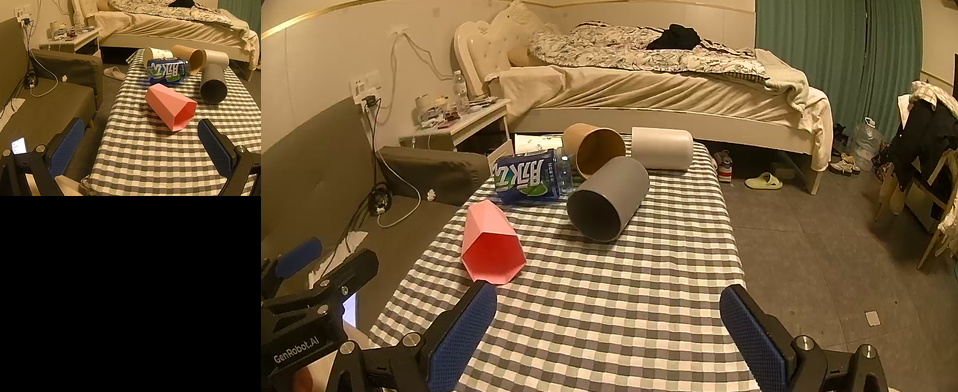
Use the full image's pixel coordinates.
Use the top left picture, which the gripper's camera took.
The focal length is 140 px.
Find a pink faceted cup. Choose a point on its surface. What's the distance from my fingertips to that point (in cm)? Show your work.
Where the fingertips would meet: at (140, 116), depth ≈ 13.1 cm
Pink faceted cup: at (169, 108), depth ≈ 23.1 cm
Ahead = object depth - fingertip depth = 23.1 - 13.1 = 10.0 cm
Right of the fingertips ≈ 5.0 cm
Down from the fingertips ≈ 1.4 cm
Distance = sqrt(ahead^2 + right^2 + down^2) = sqrt(10.0^2 + 5.0^2 + 1.4^2) = 11.3 cm
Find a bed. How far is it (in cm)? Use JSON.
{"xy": [168, 24], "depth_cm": 123.5}
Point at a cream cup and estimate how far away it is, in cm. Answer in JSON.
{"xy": [217, 59], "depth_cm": 42.7}
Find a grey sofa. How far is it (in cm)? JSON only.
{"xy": [49, 113], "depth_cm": 51.8}
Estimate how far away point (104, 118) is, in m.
0.894
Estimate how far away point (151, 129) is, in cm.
25.1
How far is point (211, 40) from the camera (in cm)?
123.2
